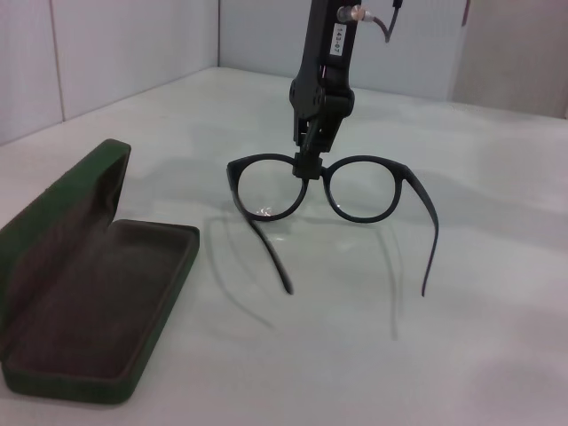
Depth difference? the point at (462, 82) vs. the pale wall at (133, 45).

I'd say 4.8in.

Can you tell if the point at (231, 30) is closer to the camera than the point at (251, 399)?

no

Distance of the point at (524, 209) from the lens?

19.8in from the camera.

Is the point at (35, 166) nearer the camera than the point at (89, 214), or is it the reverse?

Closer: the point at (89, 214)

